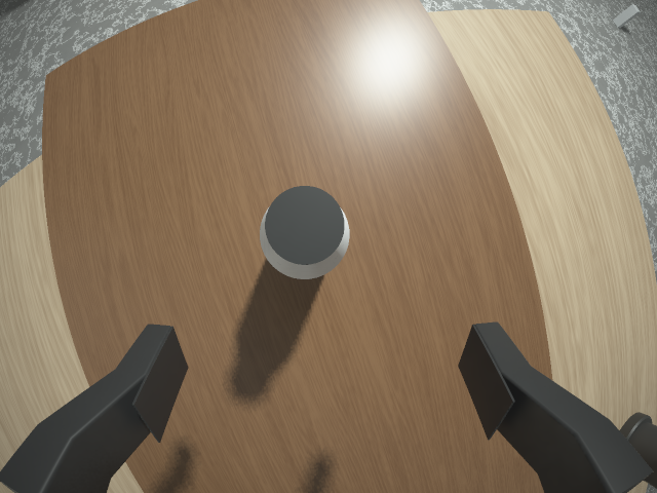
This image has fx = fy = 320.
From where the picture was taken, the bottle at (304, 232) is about 12.0 centimetres away.
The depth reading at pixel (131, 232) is 22.5 centimetres.
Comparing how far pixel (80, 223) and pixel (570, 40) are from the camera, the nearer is pixel (80, 223).
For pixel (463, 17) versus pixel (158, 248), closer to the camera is pixel (158, 248).
